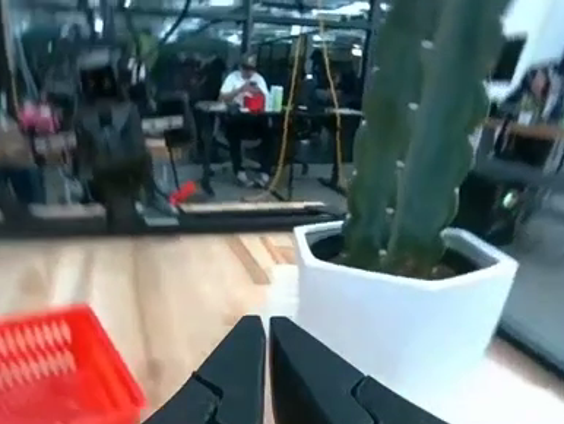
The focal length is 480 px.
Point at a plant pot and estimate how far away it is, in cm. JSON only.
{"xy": [406, 326], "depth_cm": 26.6}
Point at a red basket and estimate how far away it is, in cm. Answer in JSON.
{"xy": [34, 379], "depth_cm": 38.6}
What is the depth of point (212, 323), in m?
0.497
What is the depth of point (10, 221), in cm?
72.5
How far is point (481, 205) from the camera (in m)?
3.659
